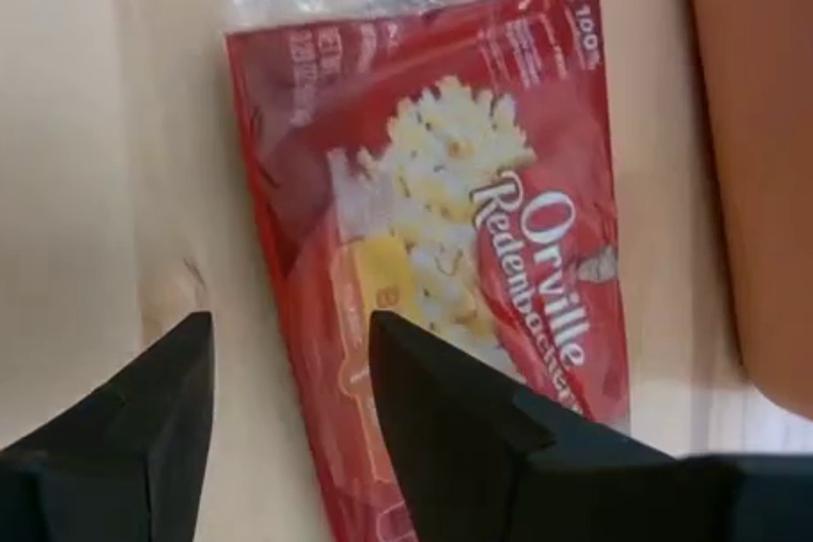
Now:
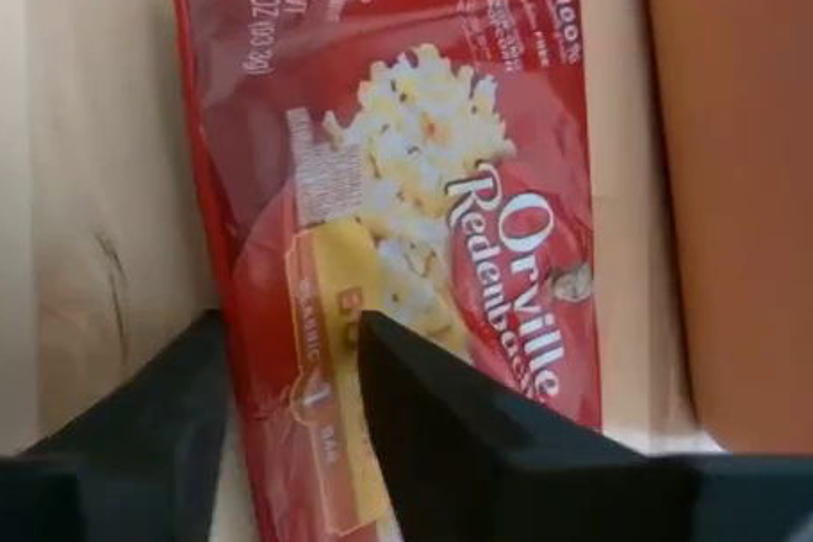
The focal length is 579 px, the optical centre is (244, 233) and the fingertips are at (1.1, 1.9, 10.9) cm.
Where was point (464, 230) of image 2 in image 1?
[489, 230]
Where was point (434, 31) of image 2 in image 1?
[455, 63]
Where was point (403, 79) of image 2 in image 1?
[428, 110]
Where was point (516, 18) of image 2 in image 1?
[534, 37]
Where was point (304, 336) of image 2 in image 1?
[349, 329]
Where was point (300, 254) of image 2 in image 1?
[343, 264]
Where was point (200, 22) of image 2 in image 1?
[253, 94]
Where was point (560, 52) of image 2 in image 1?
[580, 61]
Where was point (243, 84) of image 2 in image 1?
[290, 136]
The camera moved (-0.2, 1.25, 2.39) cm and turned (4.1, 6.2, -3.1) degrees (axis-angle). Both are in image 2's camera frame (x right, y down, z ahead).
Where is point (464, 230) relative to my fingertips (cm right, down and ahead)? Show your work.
Same point in image 1: (489, 230)
Lens distortion: small
Corrected for the turn = (489, 230) rotated by (-4.1, -6.2, 3.1) degrees = (417, 282)
Disparity in y = 282 − 230 = 52 px
Pixels from centre = 282 − 233 = 49 px
Depth = (focal length × move down − pixels from centre × move ahead) ÷ disparity = (579 × 1.25 − 49 × 2.39) ÷ 52 = (723.75 − 117.11) ÷ 52 = 606.64 ÷ 52 = 11.7 cm
Right of the camera = (x − centre x) × depth ÷ focal length = (464 − 244) × 11.7 ÷ 579 = 4.4 cm
Down from the camera = (y − centre y) × depth ÷ focal length = (230 − 233) × 11.7 ÷ 579 = -0.1 cm
Offset = (right, down, depth) − fingertips = (4.4, -0.1, 11.7) − (1.1, 1.9, 10.9) = (3.3, -2.0, 0.8) cm
Between the fingers? maybe
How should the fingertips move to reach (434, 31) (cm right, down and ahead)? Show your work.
Same point in image 1: (455, 63)
Lens distortion: small
Corrected for the turn = (455, 63) rotated by (-4.1, -6.2, 3.1) degrees = (391, 121)
Disparity in y = 121 − 31 = 90 px
Pixels from centre = 121 − 233 = -112 px
Depth = (focal length × move down − pixels from centre × move ahead) ÷ disparity = (579 × 1.25 − (-112) × 2.39) ÷ 90 = (723.75 − (-267.68)) ÷ 90 = 991.43 ÷ 90 = 11.0 cm
Right of the camera = (x − centre x) × depth ÷ focal length = (434 − 244) × 11.0 ÷ 579 = 3.6 cm
Down from the camera = (y − centre y) × depth ÷ focal length = (31 − 233) × 11.0 ÷ 579 = -3.8 cm
Offset = (right, down, depth) − fingertips = (3.6, -3.8, 11.0) − (1.1, 1.9, 10.9) = (2.5, -5.7, 0.1) cm
Between the fingers? no
